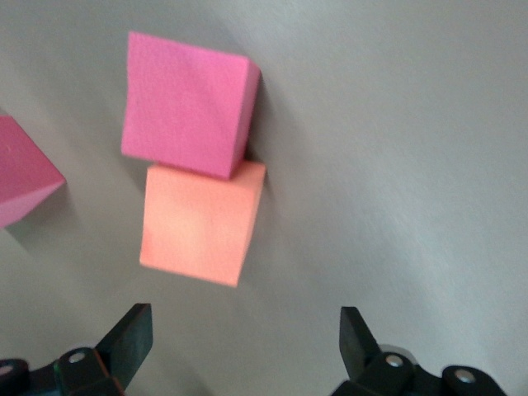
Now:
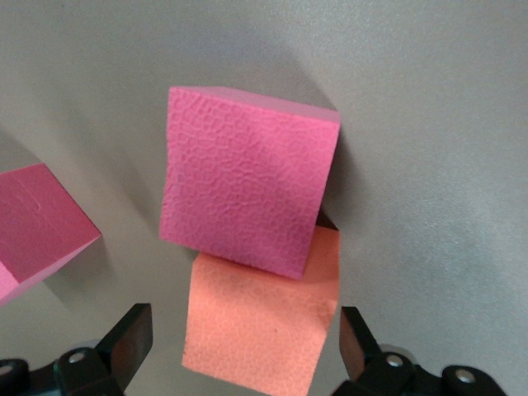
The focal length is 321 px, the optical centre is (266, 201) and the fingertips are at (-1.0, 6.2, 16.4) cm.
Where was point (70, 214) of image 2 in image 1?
[37, 160]
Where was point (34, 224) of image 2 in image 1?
[6, 163]
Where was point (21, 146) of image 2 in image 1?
out of view
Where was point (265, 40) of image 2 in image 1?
[202, 12]
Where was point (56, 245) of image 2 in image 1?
[26, 182]
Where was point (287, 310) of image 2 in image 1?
[220, 204]
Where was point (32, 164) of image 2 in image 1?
[1, 116]
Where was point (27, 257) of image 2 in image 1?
[1, 187]
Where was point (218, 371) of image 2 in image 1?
[168, 262]
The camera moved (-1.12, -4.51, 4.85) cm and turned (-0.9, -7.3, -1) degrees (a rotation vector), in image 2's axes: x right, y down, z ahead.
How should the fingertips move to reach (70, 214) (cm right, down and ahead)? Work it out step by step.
Same point in image 1: (37, 160)
Lens distortion: small
With the camera's turn undone = (37, 160) rotated by (0.9, 7.3, 1) degrees = (94, 155)
Parallax in y = 155 - 214 = -59 px
Pixels from centre = 155 - 201 = -46 px
Depth = (focal length × move down - pixels from centre × move ahead) / parallax = (321 × (-4.51) - (-46) × 4.85) / (-59) = (-1447.71 - (-223.1)) / (-59) = -1224.61 / (-59) = 20.8 cm
Right of the camera ≈ -12.9 cm
Down from the camera ≈ 0.8 cm
From the fingertips = (right, down, depth) - fingertips = (-12.9, 0.8, 20.8) - (-1.0, 6.2, 16.4) = (-11.9, -5.4, 4.4) cm
If I closed now, would that point be between the fingertips? no
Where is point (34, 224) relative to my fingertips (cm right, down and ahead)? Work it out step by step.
Same point in image 1: (6, 163)
Lens distortion: small
With the camera's turn undone = (6, 163) rotated by (0.9, 7.3, 1) degrees = (68, 158)
Parallax in y = 158 - 224 = -66 px
Pixels from centre = 158 - 201 = -43 px
Depth = (focal length × move down - pixels from centre × move ahead) / parallax = (321 × (-4.51) - (-43) × 4.85) / (-66) = (-1447.71 - (-208.55)) / (-66) = -1239.16 / (-66) = 18.8 cm
Right of the camera ≈ -13.8 cm
Down from the camera ≈ 1.4 cm
From the fingertips = (right, down, depth) - fingertips = (-13.8, 1.4, 18.8) - (-1.0, 6.2, 16.4) = (-12.8, -4.8, 2.4) cm
If I closed now, would that point be between the fingertips? no
